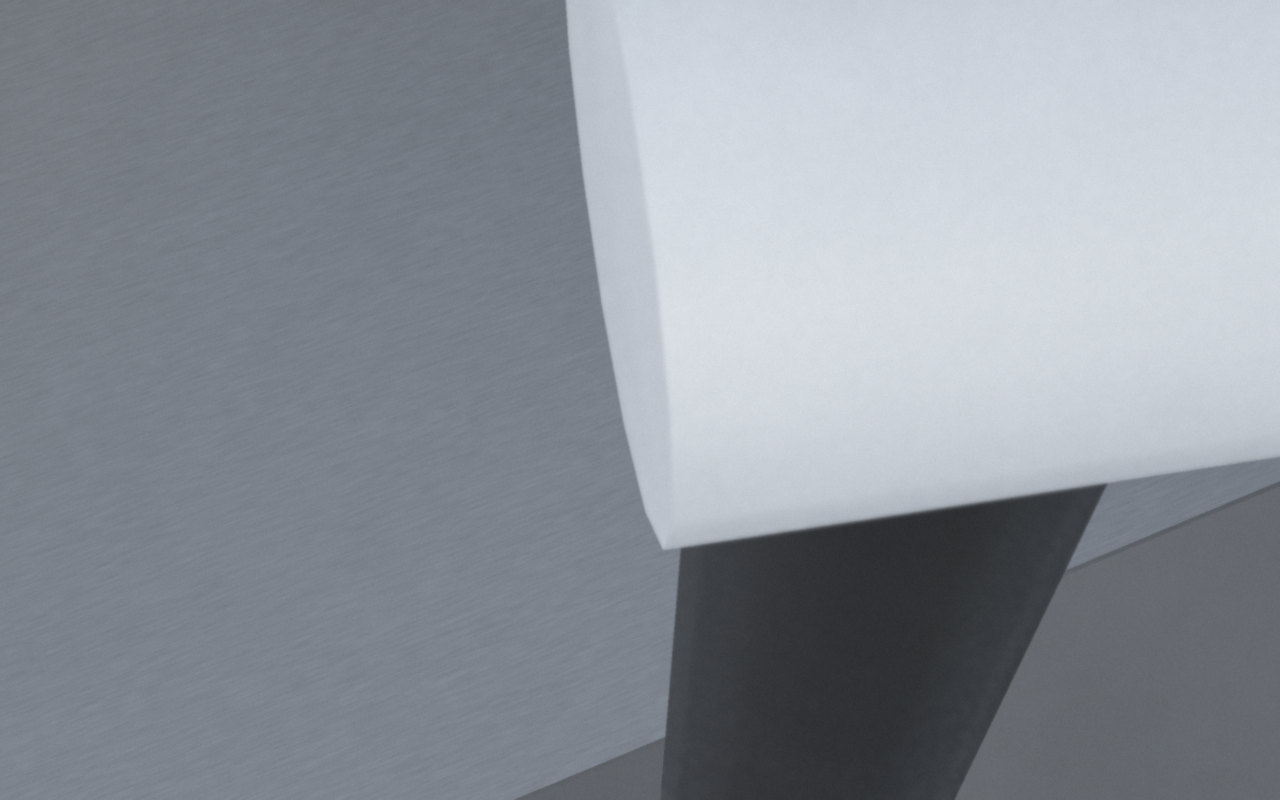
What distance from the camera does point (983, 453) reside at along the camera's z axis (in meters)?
0.186

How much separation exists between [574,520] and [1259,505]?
99.2 centimetres

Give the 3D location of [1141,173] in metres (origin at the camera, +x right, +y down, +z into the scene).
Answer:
(0.037, -0.017, 0.174)

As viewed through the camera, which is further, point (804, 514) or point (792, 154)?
point (804, 514)

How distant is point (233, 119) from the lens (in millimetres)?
1785

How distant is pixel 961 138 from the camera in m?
0.173

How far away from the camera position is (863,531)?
221 millimetres

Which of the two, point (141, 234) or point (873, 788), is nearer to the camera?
point (873, 788)

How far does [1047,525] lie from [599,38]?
0.228 feet

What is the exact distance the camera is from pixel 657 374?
0.181m

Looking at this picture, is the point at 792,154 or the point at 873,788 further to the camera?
the point at 873,788

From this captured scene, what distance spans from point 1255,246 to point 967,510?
0.046 meters

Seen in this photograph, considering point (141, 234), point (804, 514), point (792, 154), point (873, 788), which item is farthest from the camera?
point (141, 234)

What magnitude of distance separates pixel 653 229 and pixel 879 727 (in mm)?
117

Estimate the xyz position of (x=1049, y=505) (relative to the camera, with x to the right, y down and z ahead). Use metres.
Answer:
(0.038, 0.010, 0.220)

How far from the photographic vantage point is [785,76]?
17.2cm

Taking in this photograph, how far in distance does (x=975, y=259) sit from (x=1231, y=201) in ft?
0.065

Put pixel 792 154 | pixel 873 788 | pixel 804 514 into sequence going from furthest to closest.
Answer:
pixel 873 788
pixel 804 514
pixel 792 154

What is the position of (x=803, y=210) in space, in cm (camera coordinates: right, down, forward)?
(1.2, -1.4, 17.2)

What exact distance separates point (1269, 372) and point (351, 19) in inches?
66.65

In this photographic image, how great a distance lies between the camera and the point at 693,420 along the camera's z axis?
0.579 feet

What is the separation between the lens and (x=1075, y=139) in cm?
17.3

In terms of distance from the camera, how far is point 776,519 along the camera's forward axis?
193mm
